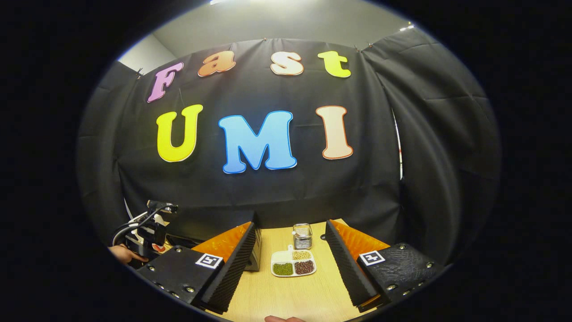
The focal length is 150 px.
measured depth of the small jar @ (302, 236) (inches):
19.0
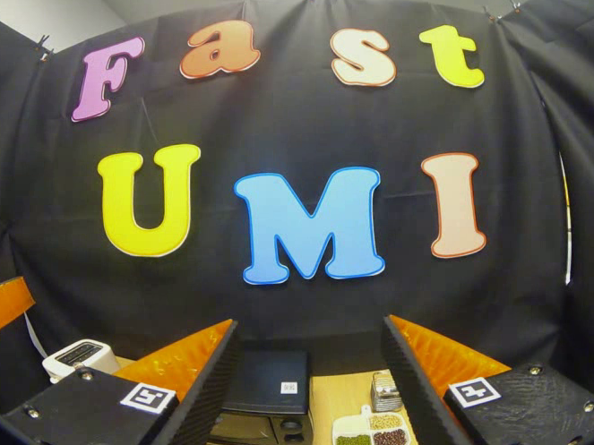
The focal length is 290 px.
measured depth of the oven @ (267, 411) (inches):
14.4
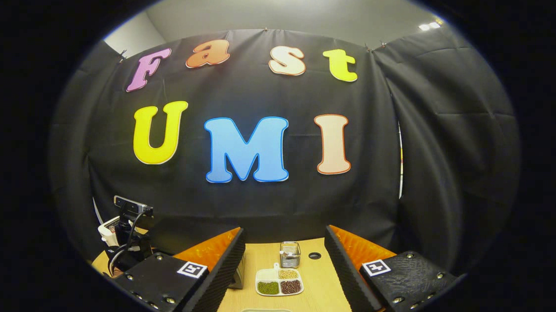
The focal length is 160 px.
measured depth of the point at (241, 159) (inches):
22.5
